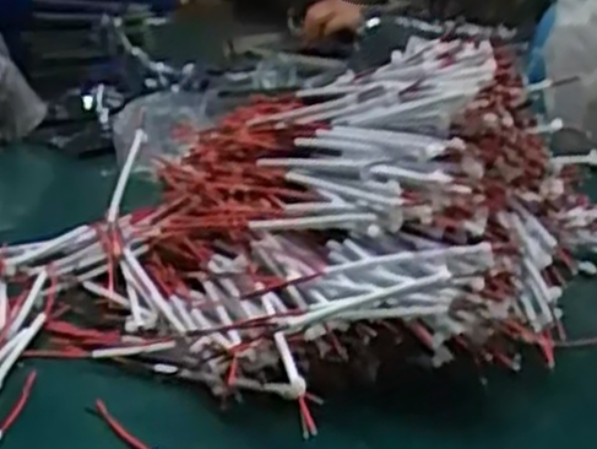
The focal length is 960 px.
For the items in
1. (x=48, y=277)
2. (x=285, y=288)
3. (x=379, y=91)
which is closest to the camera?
(x=285, y=288)

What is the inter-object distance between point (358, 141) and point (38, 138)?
0.569 meters

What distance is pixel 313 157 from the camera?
49.2 centimetres

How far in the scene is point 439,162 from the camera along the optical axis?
18.27 inches

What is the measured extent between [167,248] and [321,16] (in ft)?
3.012

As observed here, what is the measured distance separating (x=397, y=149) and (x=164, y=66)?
0.683 m

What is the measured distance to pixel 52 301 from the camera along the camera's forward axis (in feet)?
1.800

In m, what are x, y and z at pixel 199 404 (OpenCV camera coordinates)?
(-0.047, 0.084, 0.450)

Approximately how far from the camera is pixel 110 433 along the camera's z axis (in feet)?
1.384

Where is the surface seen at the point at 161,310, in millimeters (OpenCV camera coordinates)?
(-70, 44, 486)

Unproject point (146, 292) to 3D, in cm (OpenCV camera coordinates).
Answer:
(-7.8, 3.5, 49.1)

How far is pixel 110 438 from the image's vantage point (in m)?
0.419

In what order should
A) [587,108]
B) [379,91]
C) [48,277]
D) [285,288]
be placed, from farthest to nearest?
1. [587,108]
2. [48,277]
3. [379,91]
4. [285,288]

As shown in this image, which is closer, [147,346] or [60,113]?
[147,346]

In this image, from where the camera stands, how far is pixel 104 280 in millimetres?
559

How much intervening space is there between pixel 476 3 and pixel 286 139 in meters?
0.576

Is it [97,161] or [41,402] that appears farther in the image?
[97,161]

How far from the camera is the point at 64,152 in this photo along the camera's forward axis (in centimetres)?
91.3

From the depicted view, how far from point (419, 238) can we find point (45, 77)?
3.069 feet

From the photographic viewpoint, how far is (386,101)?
0.483 metres

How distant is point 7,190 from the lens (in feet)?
3.129

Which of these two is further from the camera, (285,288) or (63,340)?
(63,340)

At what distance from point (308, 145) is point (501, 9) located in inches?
23.33
